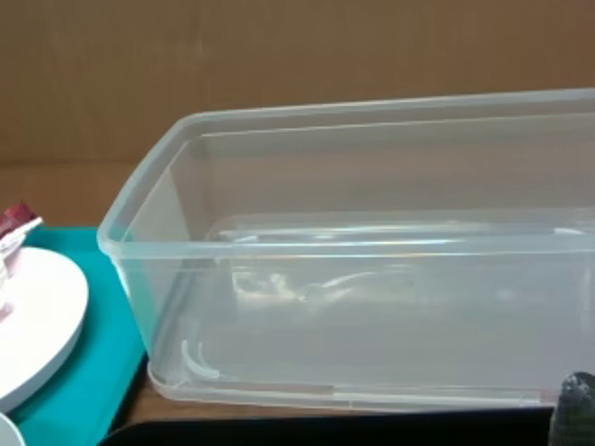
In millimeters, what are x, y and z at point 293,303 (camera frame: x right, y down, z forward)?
(-2, 39, 302)

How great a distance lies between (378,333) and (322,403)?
2.05 inches

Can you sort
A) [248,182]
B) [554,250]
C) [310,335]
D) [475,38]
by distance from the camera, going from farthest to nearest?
1. [475,38]
2. [248,182]
3. [310,335]
4. [554,250]

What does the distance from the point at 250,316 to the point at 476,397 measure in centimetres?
12.0

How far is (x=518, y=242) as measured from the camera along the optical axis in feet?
0.874

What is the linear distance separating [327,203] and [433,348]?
17.8 centimetres

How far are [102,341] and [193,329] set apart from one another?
0.333ft

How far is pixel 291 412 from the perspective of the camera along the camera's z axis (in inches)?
13.01

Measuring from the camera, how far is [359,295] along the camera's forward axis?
29.4 cm

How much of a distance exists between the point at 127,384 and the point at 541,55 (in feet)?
1.494

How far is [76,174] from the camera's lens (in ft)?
2.074

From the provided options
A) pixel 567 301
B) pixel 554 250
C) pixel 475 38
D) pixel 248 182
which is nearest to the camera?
pixel 554 250

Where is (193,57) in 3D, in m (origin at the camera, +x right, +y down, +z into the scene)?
(-0.103, -0.163, 0.590)

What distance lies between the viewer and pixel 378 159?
0.446 metres

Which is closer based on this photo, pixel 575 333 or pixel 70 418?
pixel 575 333

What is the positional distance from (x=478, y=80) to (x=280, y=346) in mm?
368

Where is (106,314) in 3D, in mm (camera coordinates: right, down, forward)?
(-131, 62, 417)

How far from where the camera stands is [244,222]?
0.482 metres

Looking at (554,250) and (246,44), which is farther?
(246,44)

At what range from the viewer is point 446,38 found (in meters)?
0.561

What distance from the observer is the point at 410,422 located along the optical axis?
10.58 inches

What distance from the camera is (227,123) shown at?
436 millimetres

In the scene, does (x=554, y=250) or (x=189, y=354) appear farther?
(x=189, y=354)
